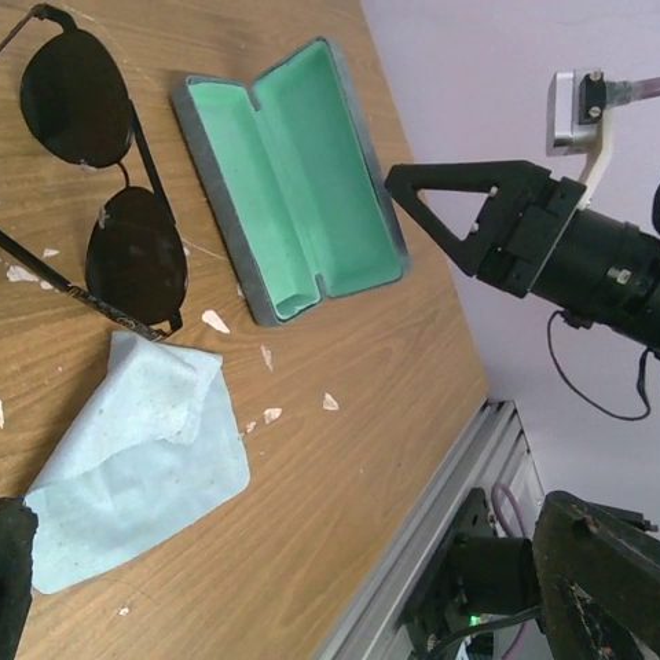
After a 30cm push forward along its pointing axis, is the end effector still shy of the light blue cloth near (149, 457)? no
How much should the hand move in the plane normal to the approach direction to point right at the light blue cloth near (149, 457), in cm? left 6.4 and down 9.4
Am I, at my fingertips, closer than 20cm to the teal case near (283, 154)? no
